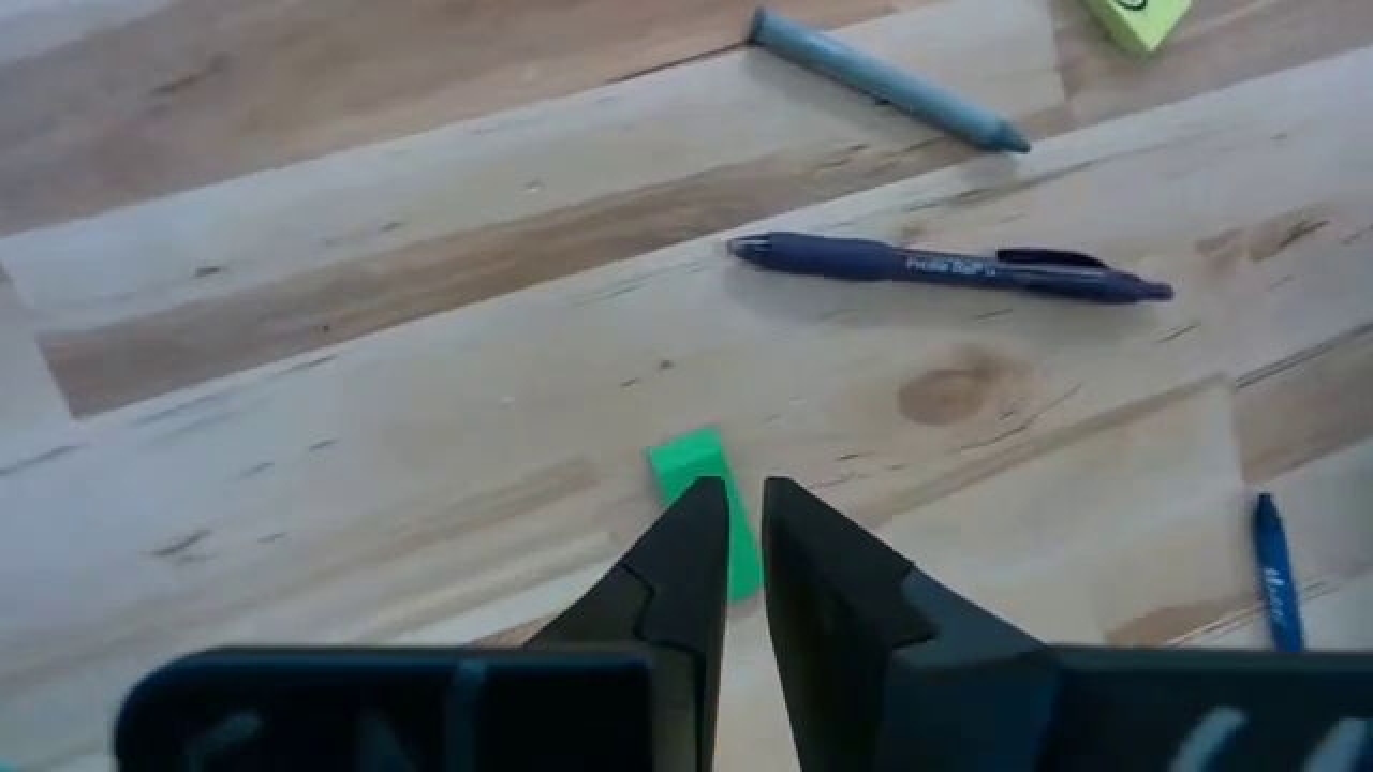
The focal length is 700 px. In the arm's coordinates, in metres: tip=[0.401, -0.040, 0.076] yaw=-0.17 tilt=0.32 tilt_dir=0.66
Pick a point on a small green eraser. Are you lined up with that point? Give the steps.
Small green eraser: pixel (691, 459)
Going straight down, the gripper lands at: (660, 427)
Error right in the image ≈ 0.009 m
Error up in the image ≈ -0.009 m
Image right, in the arm's axes = (cos(yaw), sin(yaw)) = (cos(-0.17), sin(-0.17)) = (0.986, -0.169)
Image up, in the arm's axes = (-sin(yaw), cos(yaw)) = (0.169, 0.986)
Move = error right × image right + error up × image up = 0.009 × (0.986, -0.169) + (-0.009) × (0.169, 0.986) = (0.007, -0.010) m
New position = tip + move = (0.401, -0.040) + (0.007, -0.010) = (0.408, -0.050) m
Length of the move = √(0.007² + (-0.010)²) = 0.012 m
Lined up (within 0.02 m)? 0.012 < 0.02, so yes
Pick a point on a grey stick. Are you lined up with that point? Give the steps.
Grey stick: pixel (884, 82)
Going straight down, the gripper lands at: (660, 427)
Error right in the image ≈ 0.064 m
Error up in the image ≈ 0.096 m
Image right, in the arm's axes = (cos(yaw), sin(yaw)) = (cos(-0.17), sin(-0.17)) = (0.986, -0.169)
Image up, in the arm's axes = (-sin(yaw), cos(yaw)) = (0.169, 0.986)
Move = error right × image right + error up × image up = 0.064 × (0.986, -0.169) + 0.096 × (0.169, 0.986) = (0.079, 0.084) m
New position = tip + move = (0.401, -0.040) + (0.079, 0.084) = (0.480, 0.044) m
Length of the move = √(0.079² + 0.084²) = 0.115 m
Lined up (within 0.02 m)? 0.115 ≥ 0.02, so no
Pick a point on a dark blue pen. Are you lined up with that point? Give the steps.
Dark blue pen: pixel (945, 266)
Going straight down, the gripper lands at: (660, 427)
Error right in the image ≈ 0.082 m
Error up in the image ≈ 0.044 m
Image right, in the arm's axes = (cos(yaw), sin(yaw)) = (cos(-0.17), sin(-0.17)) = (0.986, -0.169)
Image up, in the arm's axes = (-sin(yaw), cos(yaw)) = (0.169, 0.986)
Move = error right × image right + error up × image up = 0.082 × (0.986, -0.169) + 0.044 × (0.169, 0.986) = (0.088, 0.030) m
New position = tip + move = (0.401, -0.040) + (0.088, 0.030) = (0.489, -0.010) m
Length of the move = √(0.088² + 0.030²) = 0.093 m
Lined up (within 0.02 m)? 0.093 ≥ 0.02, so no
